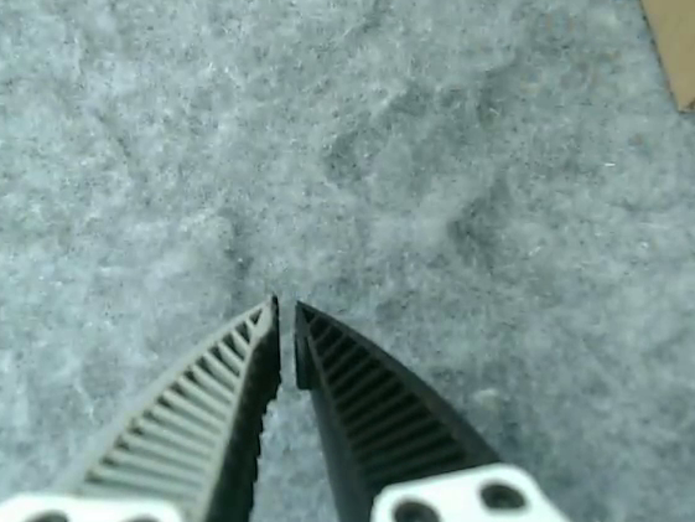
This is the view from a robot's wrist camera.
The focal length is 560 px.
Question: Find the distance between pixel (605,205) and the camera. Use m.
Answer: About 0.173 metres.

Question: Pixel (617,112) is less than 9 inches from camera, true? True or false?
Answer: True.

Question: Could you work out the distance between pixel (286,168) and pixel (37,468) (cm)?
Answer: About 11.2 centimetres.

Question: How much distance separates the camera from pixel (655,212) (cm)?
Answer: About 17.2 centimetres.

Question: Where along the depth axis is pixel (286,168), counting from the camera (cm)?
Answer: About 17.2 centimetres.

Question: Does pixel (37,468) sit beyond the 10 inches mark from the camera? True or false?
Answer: False.

